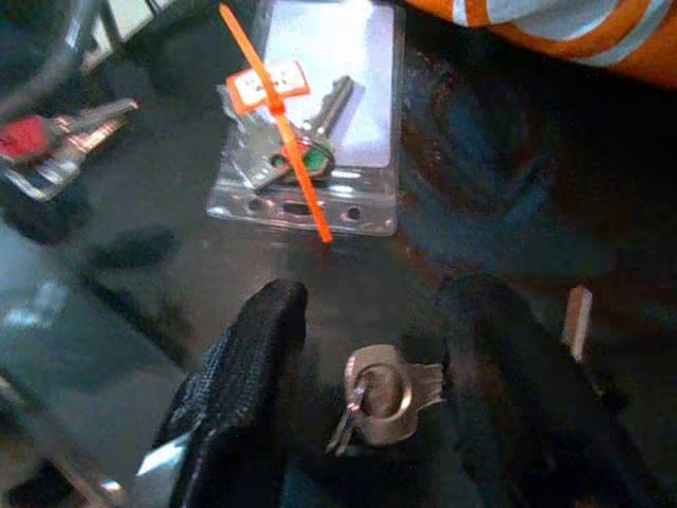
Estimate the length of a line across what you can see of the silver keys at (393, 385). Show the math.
Actual span ≈ 2.5 cm
Endpoints: (380, 446), (401, 353)
Span in pixels = √((401 - 380)² + (446 - 353)²) = 95 px
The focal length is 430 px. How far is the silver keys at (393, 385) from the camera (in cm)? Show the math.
Distance from the camera = focal length · actual span / span in pixels = 430 · 2.5 / 95 = 11.3 cm
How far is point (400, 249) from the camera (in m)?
0.137
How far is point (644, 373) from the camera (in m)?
0.121
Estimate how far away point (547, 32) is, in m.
0.146
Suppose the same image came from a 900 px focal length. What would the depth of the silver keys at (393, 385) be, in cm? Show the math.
Distance from the camera = focal length · actual span / span in pixels = 900 · 2.5 / 95 = 23.7 cm
